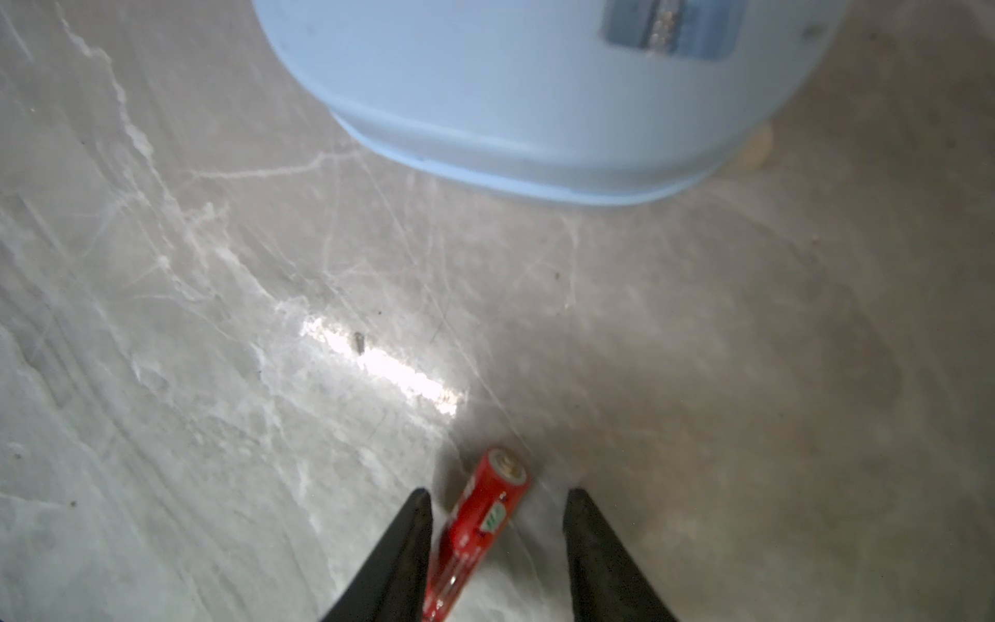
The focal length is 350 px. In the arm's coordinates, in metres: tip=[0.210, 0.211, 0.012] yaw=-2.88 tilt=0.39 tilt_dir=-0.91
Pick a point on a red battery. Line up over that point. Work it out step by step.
Red battery: at (485, 533)
Where the gripper would land: (497, 509)
Gap right in the picture ≈ -0.003 m
Gap up in the picture ≈ -0.004 m
Picture right, in the arm's axes = (cos(yaw), sin(yaw)) = (cos(-2.88), sin(-2.88)) = (-0.966, -0.259)
Picture up, in the arm's axes = (-sin(yaw), cos(yaw)) = (0.259, -0.966)
Move = gap right × picture right + gap up × picture up = -0.003 × (-0.966, -0.259) + (-0.004) × (0.259, -0.966) = (0.002, 0.005) m
Goal = tip + move = (0.210, 0.211) + (0.002, 0.005) = (0.212, 0.216) m
Length of the move = √(0.002² + 0.005²) = 0.005 m
Lined up to begin with (within 0.02 m)? 0.005 < 0.02, so yes
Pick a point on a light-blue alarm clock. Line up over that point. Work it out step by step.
Light-blue alarm clock: at (538, 96)
Where the gripper would land: (497, 509)
Gap right in the picture ≈ 0.011 m
Gap up in the picture ≈ 0.083 m
Picture right, in the arm's axes = (cos(yaw), sin(yaw)) = (cos(-2.88), sin(-2.88)) = (-0.966, -0.259)
Picture up, in the arm's axes = (-sin(yaw), cos(yaw)) = (0.259, -0.966)
Move = gap right × picture right + gap up × picture up = 0.011 × (-0.966, -0.259) + 0.083 × (0.259, -0.966) = (0.011, -0.083) m
Goal = tip + move = (0.210, 0.211) + (0.011, -0.083) = (0.221, 0.128) m
Length of the move = √(0.011² + (-0.083)²) = 0.084 m
Lined up to begin with (within 0.02 m)? 0.084 ≥ 0.02, so no
